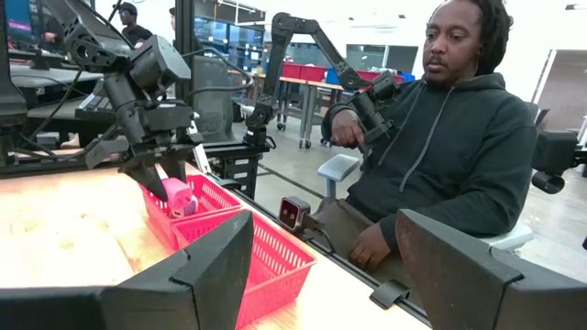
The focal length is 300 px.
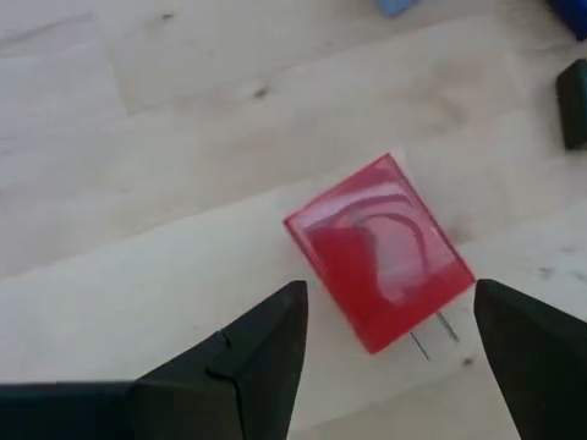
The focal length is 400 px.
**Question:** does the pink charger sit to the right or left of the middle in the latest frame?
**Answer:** Right

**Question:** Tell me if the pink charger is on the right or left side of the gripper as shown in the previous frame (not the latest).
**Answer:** Left

